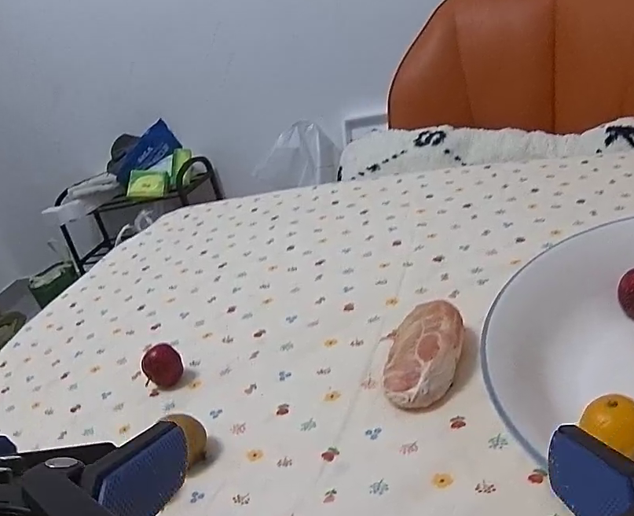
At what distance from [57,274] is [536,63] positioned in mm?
1915

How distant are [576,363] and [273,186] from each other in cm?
150.4

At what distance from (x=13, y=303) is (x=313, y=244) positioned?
2598mm

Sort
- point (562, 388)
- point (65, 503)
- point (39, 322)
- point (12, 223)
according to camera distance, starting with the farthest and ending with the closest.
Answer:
point (12, 223), point (39, 322), point (562, 388), point (65, 503)

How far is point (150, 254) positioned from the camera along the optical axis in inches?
21.02

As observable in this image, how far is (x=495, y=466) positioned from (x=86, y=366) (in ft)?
0.916

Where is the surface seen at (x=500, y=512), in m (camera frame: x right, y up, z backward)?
(0.064, -0.090, -0.188)

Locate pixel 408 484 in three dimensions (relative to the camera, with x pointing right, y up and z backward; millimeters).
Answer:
(35, -87, -213)

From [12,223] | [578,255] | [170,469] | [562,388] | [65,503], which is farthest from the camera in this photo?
[12,223]

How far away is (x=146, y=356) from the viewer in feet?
1.051

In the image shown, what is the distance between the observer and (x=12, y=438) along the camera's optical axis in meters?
0.314

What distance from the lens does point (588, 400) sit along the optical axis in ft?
0.708

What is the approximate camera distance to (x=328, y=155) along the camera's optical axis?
1685 millimetres

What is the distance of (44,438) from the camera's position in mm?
307

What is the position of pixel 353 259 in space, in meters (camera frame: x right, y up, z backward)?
(0.025, -0.001, -0.406)

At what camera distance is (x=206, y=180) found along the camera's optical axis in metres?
1.994

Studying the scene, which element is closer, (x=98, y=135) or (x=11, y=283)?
(x=98, y=135)

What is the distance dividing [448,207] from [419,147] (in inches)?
14.27

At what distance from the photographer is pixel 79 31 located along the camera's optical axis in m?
1.932

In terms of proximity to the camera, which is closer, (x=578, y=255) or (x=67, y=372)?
(x=578, y=255)

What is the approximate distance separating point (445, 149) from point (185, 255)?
413mm

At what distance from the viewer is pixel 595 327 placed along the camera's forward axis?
249 millimetres

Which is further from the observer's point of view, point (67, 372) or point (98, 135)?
point (98, 135)
